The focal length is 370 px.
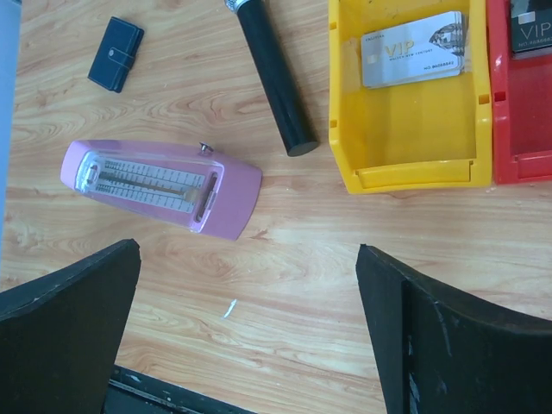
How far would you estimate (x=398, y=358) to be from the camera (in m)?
0.105

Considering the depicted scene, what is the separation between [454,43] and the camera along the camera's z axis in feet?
1.104

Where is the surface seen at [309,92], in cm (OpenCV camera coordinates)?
(3.7, -12.9, 41.8)

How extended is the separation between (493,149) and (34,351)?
30.8cm

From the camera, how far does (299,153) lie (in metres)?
0.406

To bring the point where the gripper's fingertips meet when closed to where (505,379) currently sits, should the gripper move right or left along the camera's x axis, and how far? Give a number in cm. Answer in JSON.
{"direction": "right", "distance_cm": 4.9}

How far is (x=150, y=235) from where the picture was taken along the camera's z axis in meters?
0.518

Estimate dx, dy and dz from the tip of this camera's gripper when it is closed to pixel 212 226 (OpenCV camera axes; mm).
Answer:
(-58, 4, 256)

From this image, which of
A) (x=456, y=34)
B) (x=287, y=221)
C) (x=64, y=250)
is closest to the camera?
(x=456, y=34)

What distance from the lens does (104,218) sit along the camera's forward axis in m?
0.565

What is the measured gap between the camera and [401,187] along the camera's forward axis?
33.4 cm

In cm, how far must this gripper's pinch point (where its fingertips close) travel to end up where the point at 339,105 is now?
20.9

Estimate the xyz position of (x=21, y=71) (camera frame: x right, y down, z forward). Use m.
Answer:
(-0.511, -0.273, 0.715)

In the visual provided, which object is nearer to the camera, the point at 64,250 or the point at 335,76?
the point at 335,76

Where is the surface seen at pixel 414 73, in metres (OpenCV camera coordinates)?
(0.130, -0.125, 0.351)

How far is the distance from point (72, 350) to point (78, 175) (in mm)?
228

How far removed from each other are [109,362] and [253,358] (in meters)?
0.333

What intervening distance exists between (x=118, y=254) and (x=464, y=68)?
1.090ft

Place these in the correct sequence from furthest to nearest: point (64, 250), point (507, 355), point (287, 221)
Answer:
point (64, 250), point (287, 221), point (507, 355)

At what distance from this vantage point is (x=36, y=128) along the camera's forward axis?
67.4 cm

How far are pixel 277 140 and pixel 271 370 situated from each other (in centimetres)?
26.2

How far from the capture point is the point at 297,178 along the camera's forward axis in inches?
16.43

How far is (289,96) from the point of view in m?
0.393

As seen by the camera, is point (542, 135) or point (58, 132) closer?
point (542, 135)

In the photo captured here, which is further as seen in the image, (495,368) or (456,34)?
(456,34)

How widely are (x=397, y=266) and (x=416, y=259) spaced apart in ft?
0.860

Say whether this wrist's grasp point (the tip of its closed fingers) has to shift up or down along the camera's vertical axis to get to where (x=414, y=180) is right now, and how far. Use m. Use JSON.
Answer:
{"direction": "up", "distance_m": 0.040}
